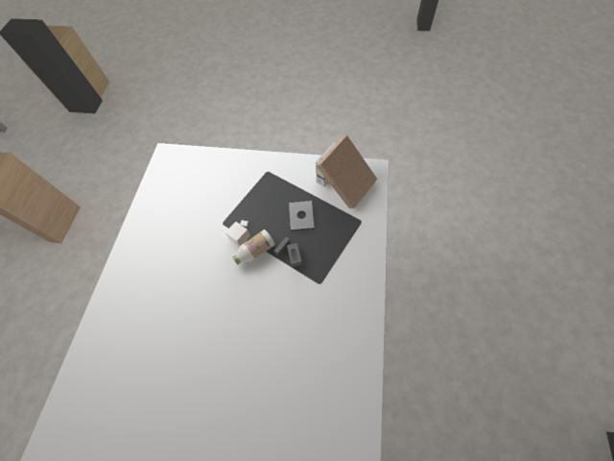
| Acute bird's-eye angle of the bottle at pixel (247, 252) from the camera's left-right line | 37 deg |
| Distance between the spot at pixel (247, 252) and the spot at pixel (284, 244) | 11.7 centimeters |
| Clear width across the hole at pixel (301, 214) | 3.2 centimeters |
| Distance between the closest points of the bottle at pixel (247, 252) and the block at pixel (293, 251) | 3.9 centimeters |
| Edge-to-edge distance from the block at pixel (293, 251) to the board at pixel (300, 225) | 5.8 centimeters |
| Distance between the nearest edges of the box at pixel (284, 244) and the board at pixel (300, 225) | 3.6 centimeters |
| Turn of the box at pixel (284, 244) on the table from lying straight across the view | 53 deg |
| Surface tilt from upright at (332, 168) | 46 deg |
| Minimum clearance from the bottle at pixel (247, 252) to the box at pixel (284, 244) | 1.2 centimeters |
